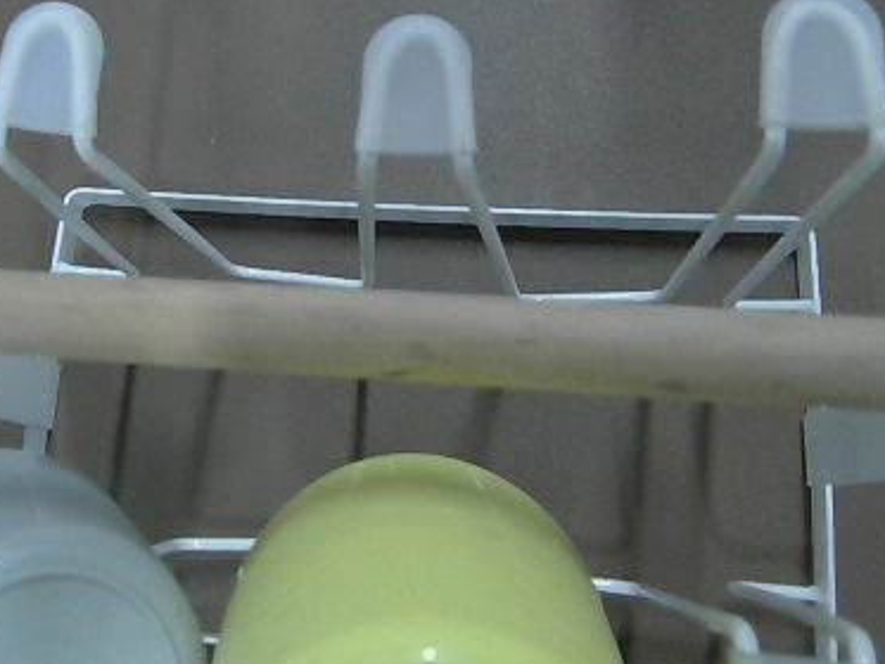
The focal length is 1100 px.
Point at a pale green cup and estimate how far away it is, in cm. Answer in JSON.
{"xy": [416, 624], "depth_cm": 13.8}
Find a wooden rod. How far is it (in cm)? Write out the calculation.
Position in the image: (385, 335)
Edges: (390, 380), (395, 292)
Size in pixels = sqrt((395 - 390)^2 + (380 - 292)^2) = 88 px
Physical size ≈ 1.3 cm
Depth = focal length * physical size / size in pixels = 1100 * 1.3 / 88 = 16.2 cm
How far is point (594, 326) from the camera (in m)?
0.157
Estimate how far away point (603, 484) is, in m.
0.316
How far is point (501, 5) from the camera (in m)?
0.363
